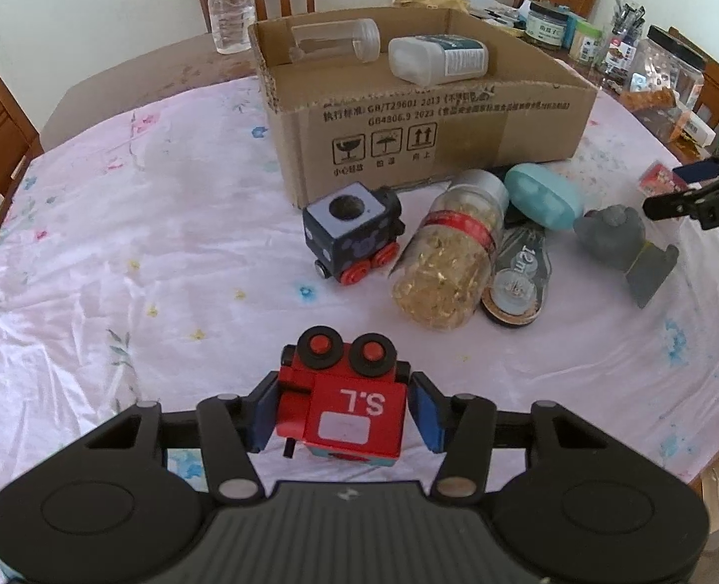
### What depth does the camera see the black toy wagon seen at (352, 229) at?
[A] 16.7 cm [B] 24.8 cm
A

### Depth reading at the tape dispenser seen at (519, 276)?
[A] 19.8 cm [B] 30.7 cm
A

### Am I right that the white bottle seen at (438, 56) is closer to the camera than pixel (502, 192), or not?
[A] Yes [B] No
B

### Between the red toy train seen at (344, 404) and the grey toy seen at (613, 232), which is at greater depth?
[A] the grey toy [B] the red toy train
A

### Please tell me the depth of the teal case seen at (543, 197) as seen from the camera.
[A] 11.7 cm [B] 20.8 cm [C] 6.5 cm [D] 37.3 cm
B

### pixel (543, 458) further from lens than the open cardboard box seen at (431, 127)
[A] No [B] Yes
A

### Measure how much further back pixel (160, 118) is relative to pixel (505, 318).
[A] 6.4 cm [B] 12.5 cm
B

